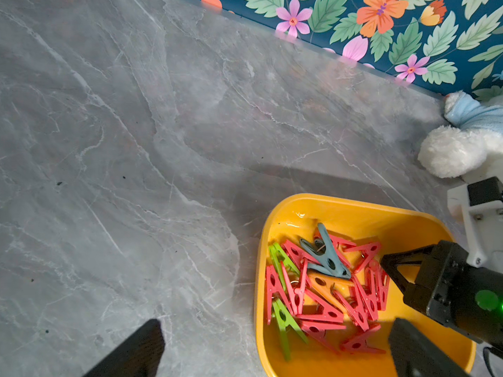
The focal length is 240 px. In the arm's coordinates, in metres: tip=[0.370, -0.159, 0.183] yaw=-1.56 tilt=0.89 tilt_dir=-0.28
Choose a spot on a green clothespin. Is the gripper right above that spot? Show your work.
Green clothespin: at (283, 318)
Spot straight below the gripper: (227, 308)
Gap right in the image ~ 0.058 m
Gap up in the image ~ -0.010 m
Image right, in the arm's axes = (cos(yaw), sin(yaw)) = (cos(-1.56), sin(-1.56)) = (0.011, -1.000)
Image up, in the arm's axes = (-sin(yaw), cos(yaw)) = (1.000, 0.011)
Move = gap right * image right + gap up * image up = 0.058 * (0.011, -1.000) + (-0.010) * (1.000, 0.011) = (-0.009, -0.058) m
Goal = tip + move = (0.370, -0.159) + (-0.009, -0.058) = (0.361, -0.217) m
Length of the move = sqrt((-0.009)**2 + (-0.058)**2) = 0.059 m
Lined up (within 0.02 m)? 0.059 >= 0.02, so no
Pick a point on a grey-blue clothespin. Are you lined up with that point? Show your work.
Grey-blue clothespin: at (330, 267)
Spot straight below the gripper: (227, 308)
Gap right in the image ~ 0.112 m
Gap up in the image ~ 0.039 m
Image right, in the arm's axes = (cos(yaw), sin(yaw)) = (cos(-1.56), sin(-1.56)) = (0.011, -1.000)
Image up, in the arm's axes = (-sin(yaw), cos(yaw)) = (1.000, 0.011)
Move = gap right * image right + gap up * image up = 0.112 * (0.011, -1.000) + 0.039 * (1.000, 0.011) = (0.040, -0.112) m
Goal = tip + move = (0.370, -0.159) + (0.040, -0.112) = (0.410, -0.271) m
Length of the move = sqrt(0.040**2 + (-0.112)**2) = 0.119 m
Lined up (within 0.02 m)? 0.119 >= 0.02, so no
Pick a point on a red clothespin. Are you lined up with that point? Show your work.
Red clothespin: at (354, 344)
Spot straight below the gripper: (227, 308)
Gap right in the image ~ 0.146 m
Gap up in the image ~ -0.040 m
Image right, in the arm's axes = (cos(yaw), sin(yaw)) = (cos(-1.56), sin(-1.56)) = (0.011, -1.000)
Image up, in the arm's axes = (-sin(yaw), cos(yaw)) = (1.000, 0.011)
Move = gap right * image right + gap up * image up = 0.146 * (0.011, -1.000) + (-0.040) * (1.000, 0.011) = (-0.038, -0.146) m
Goal = tip + move = (0.370, -0.159) + (-0.038, -0.146) = (0.332, -0.305) m
Length of the move = sqrt((-0.038)**2 + (-0.146)**2) = 0.151 m
Lined up (within 0.02 m)? 0.151 >= 0.02, so no
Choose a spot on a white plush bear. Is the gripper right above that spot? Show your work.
White plush bear: at (496, 140)
Spot straight below the gripper: (227, 308)
Gap right in the image ~ 0.381 m
Gap up in the image ~ 0.217 m
Image right, in the arm's axes = (cos(yaw), sin(yaw)) = (cos(-1.56), sin(-1.56)) = (0.011, -1.000)
Image up, in the arm's axes = (-sin(yaw), cos(yaw)) = (1.000, 0.011)
Move = gap right * image right + gap up * image up = 0.381 * (0.011, -1.000) + 0.217 * (1.000, 0.011) = (0.221, -0.379) m
Goal = tip + move = (0.370, -0.159) + (0.221, -0.379) = (0.591, -0.538) m
Length of the move = sqrt(0.221**2 + (-0.379)**2) = 0.439 m
Lined up (within 0.02 m)? 0.439 >= 0.02, so no
